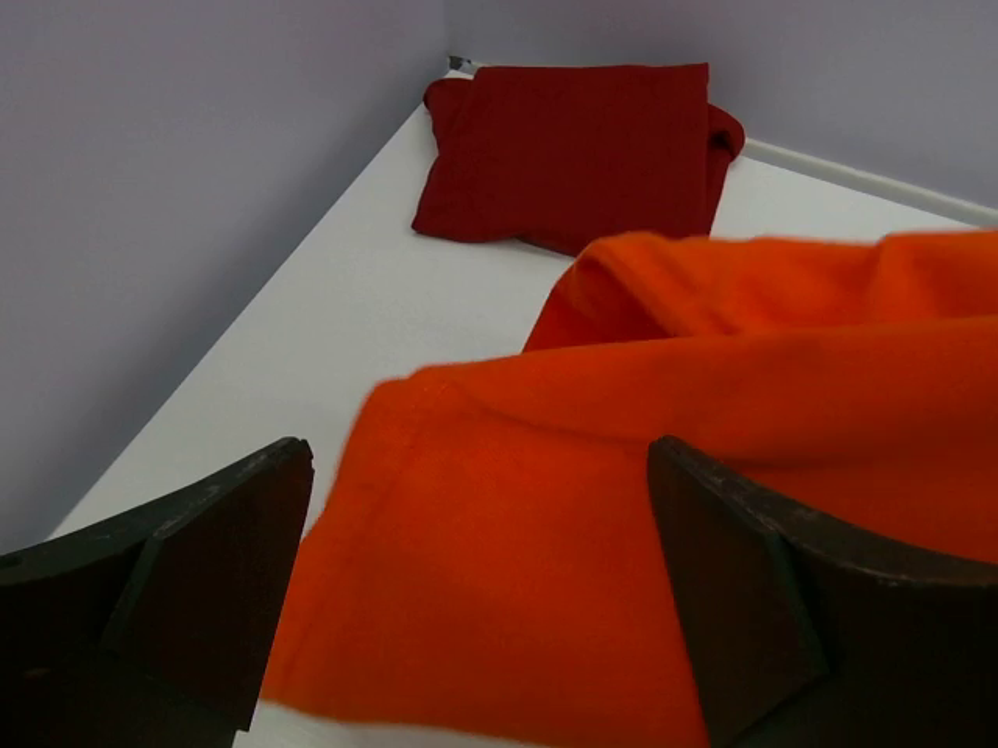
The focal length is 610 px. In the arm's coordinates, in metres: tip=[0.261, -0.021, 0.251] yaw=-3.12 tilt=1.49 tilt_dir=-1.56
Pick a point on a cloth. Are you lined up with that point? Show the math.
Cloth: pixel (559, 159)
Spot straight below the gripper: (476, 646)
Gap right in the image ≈ 0.064 m
Gap up in the image ≈ 0.377 m
Image right, in the arm's axes = (cos(yaw), sin(yaw)) = (cos(-3.12), sin(-3.12)) = (-1.000, -0.022)
Image up, in the arm's axes = (-sin(yaw), cos(yaw)) = (0.022, -1.000)
Move = gap right * image right + gap up * image up = 0.064 * (-1.000, -0.022) + 0.377 * (0.022, -1.000) = (-0.056, -0.378) m
Target = tip + move = (0.261, -0.021) + (-0.056, -0.378) = (0.205, -0.399) m
Length of the move = sqrt((-0.056)^2 + (-0.378)^2) = 0.382 m
Lined up (within 0.02 m)? 0.382 >= 0.02, so no
